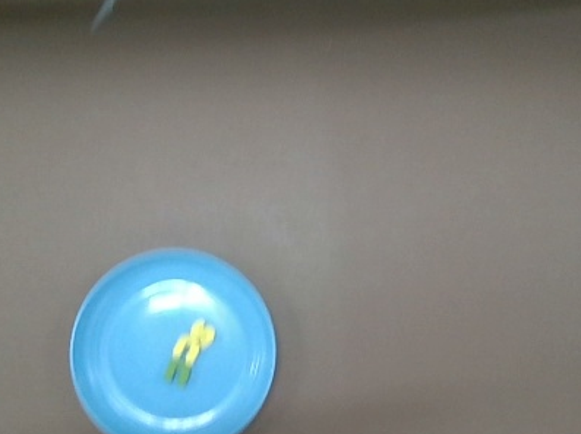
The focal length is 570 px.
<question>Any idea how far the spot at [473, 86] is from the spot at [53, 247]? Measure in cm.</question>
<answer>46.8</answer>
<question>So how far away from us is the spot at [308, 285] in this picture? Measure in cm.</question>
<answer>57.8</answer>
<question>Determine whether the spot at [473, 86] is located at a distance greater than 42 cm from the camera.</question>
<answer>Yes</answer>
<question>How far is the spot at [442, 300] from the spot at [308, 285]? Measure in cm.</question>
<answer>14.0</answer>
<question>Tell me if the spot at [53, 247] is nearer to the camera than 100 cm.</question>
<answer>Yes</answer>
